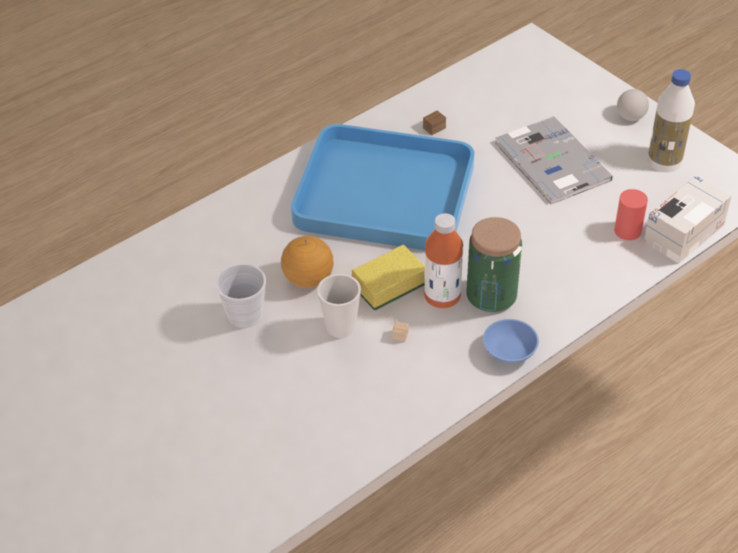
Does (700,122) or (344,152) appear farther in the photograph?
(700,122)

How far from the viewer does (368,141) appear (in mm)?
2299

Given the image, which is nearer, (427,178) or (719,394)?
(427,178)

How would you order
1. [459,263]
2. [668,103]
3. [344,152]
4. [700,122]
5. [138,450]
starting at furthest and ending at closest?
[700,122], [344,152], [668,103], [459,263], [138,450]

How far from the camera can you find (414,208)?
218.3 centimetres

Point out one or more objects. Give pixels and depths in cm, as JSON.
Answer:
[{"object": "sponge", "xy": [389, 277], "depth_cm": 202.4}, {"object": "bottle", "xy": [672, 124], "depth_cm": 216.2}]

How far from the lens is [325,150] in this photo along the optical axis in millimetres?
2288

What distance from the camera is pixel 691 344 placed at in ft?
9.053

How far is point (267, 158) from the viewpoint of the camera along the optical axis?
3196 mm

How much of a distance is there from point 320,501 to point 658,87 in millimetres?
1948

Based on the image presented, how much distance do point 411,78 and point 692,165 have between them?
4.205 ft

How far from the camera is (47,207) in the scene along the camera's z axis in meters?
3.087

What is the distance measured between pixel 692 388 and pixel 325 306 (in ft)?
3.480

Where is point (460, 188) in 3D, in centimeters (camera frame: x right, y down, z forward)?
(15.6, -15.1, 221.5)

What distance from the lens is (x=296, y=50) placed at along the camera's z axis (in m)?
3.496

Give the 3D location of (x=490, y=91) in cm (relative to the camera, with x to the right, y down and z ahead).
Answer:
(22.5, -34.3, 240.0)

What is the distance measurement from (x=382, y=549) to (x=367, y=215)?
0.666 meters

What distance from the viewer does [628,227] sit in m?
2.105
